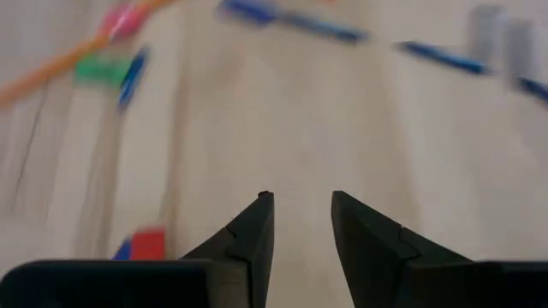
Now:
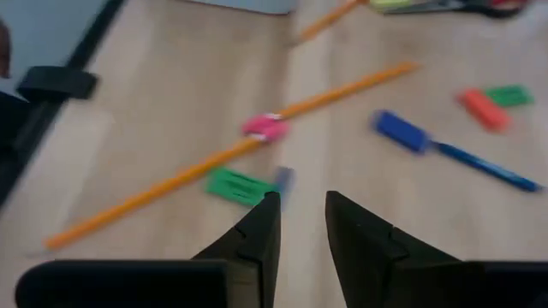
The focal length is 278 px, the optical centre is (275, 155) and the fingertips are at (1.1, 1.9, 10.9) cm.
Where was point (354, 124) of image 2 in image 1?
[205, 12]
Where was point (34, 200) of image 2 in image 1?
out of view
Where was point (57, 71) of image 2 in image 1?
out of view
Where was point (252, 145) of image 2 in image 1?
[110, 37]
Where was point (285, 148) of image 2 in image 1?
[143, 36]
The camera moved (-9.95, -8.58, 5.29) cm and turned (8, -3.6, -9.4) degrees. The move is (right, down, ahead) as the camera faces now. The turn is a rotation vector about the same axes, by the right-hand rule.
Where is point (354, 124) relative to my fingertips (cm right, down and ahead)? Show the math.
In image 1: (205, 12)
Lens distortion: small
Corrected for the turn = (205, 12) rotated by (-8, 3.6, 9.4) degrees = (246, 52)
Shift in x = 246 - 354 = -108 px
Pixels from centre = 246 - 275 = -29 px
Depth = (focal length * move right - pixels from centre * move ahead) / shift = (278 * (-9.95) - (-29) * 5.29) / (-108) = (-2766.1 - (-153.41)) / (-108) = -2612.69 / (-108) = 24.2 cm
Right of the camera = (x - centre x) * depth / focal length = (354 - 275) * 24.2 / 278 = 6.9 cm
Down from the camera = (y - centre y) * depth / focal length = (124 - 155) * 24.2 / 278 = -2.7 cm
Offset = (right, down, depth) - fingertips = (6.9, -2.7, 24.2) - (1.1, 1.9, 10.9) = (5.8, -4.6, 13.3) cm
Would the fingertips close on that exact spot? no
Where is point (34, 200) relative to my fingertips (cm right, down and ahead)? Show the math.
In image 1: out of view, so can't triangulate
Depth by eye ≈ 19.5 cm
Right of the camera ≈ -17.2 cm
Down from the camera ≈ 3.3 cm
Offset = (right, down, depth) - fingertips = (-17.2, 3.3, 19.5) - (1.1, 1.9, 10.9) = (-18.3, 1.4, 8.6) cm
Would the fingertips close on that exact spot? no
